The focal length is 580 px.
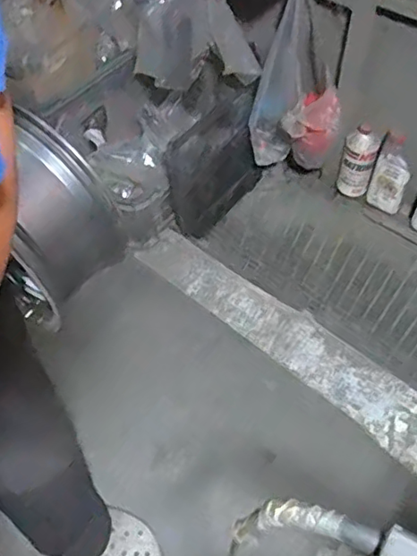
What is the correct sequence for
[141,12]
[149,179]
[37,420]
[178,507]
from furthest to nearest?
[149,179], [141,12], [178,507], [37,420]

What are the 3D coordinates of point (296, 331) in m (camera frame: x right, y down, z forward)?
(0.198, 0.119, 1.314)

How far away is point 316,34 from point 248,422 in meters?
0.833

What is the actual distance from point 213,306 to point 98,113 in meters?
0.557

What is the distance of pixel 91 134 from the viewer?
140.8 cm

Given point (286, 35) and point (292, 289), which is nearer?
point (286, 35)

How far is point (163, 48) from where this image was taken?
1.295m

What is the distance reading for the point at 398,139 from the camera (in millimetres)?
1300

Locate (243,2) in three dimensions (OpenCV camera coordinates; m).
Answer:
(0.076, -0.590, 1.187)

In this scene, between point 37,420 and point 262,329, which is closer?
point 37,420

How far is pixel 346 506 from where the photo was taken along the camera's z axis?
1135 mm

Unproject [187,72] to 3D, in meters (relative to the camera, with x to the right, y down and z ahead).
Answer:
(-0.049, -0.482, 1.314)

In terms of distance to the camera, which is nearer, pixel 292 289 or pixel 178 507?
pixel 178 507

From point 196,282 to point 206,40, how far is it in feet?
1.855

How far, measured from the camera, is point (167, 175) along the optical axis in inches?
54.98

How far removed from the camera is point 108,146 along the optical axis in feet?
4.625

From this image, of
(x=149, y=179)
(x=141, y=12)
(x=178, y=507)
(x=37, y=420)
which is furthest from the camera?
(x=149, y=179)

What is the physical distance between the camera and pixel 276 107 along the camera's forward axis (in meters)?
1.298

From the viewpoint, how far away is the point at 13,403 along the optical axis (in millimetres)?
637

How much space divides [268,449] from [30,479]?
0.569 metres

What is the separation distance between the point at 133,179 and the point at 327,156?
1.528 ft

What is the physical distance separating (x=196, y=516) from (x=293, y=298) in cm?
53.9

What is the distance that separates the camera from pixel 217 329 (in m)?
1.336
